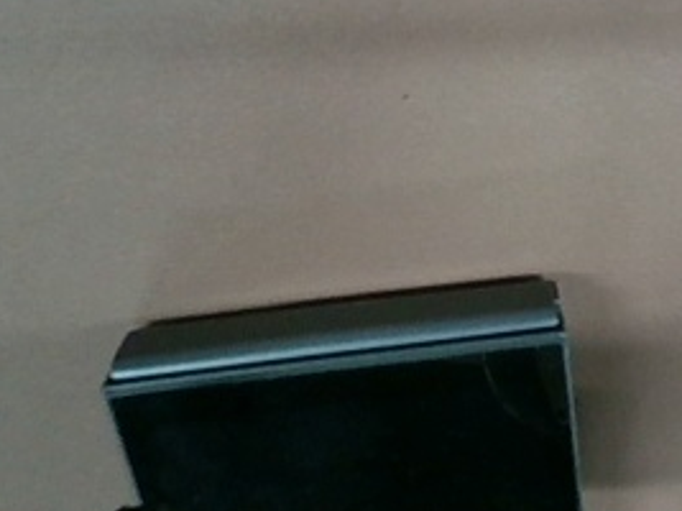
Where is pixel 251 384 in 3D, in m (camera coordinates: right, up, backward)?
(-0.013, -0.020, -0.163)

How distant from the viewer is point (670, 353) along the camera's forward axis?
16.9 cm

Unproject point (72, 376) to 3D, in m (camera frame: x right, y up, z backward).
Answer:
(-0.044, -0.020, -0.182)

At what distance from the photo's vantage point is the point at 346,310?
0.549 ft

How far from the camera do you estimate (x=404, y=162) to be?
0.158 metres

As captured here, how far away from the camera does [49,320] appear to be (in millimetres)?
177

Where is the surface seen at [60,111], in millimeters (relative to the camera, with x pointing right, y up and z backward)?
(-42, 22, -160)

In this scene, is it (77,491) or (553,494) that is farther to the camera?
(77,491)

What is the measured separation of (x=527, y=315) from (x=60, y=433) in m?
0.085

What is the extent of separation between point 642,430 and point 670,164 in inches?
2.05

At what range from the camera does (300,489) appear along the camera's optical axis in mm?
171

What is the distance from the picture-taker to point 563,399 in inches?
6.21

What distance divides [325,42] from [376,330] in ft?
0.152

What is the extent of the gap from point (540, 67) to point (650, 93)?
18 mm

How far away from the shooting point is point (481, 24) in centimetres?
14.6

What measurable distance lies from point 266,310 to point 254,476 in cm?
2.7

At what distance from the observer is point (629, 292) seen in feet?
0.540

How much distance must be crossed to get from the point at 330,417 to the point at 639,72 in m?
0.074

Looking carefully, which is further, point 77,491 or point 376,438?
point 77,491

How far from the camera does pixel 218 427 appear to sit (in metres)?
0.167
